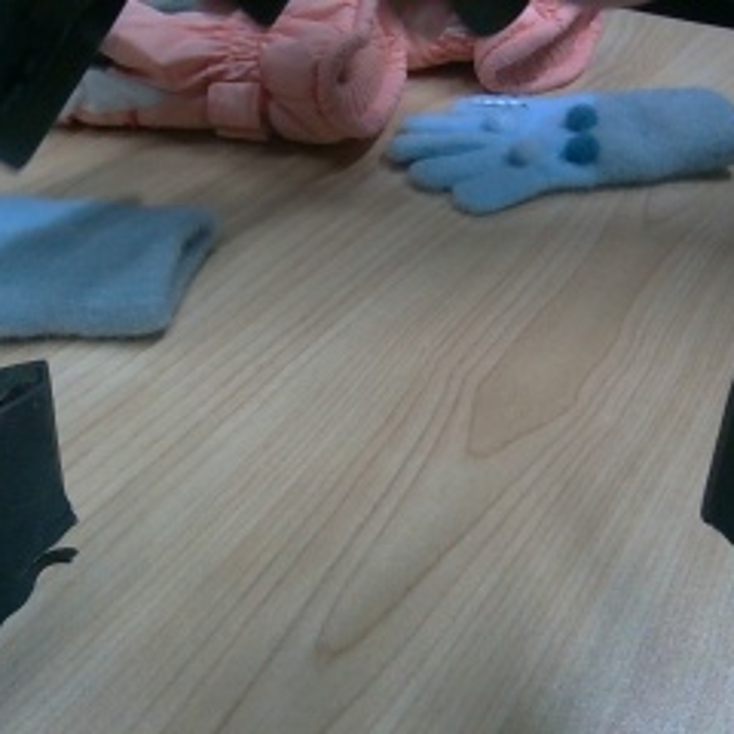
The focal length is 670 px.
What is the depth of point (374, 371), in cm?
17.8
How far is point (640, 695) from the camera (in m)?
0.118
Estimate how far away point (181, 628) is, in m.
0.127
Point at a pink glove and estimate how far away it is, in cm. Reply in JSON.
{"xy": [533, 56], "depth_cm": 30.3}
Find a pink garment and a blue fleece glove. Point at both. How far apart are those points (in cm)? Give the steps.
Pink garment: pixel (301, 81), depth ~ 23.3 cm
Blue fleece glove: pixel (509, 148), depth ~ 25.6 cm
Difference across the image ~ 8.1 cm
Depth difference = 25.6 - 23.3 = 2.3 cm
Total distance = sqrt(difference across the image**2 + depth difference**2) = sqrt(8.1**2 + 2.3**2) = 8.4 cm
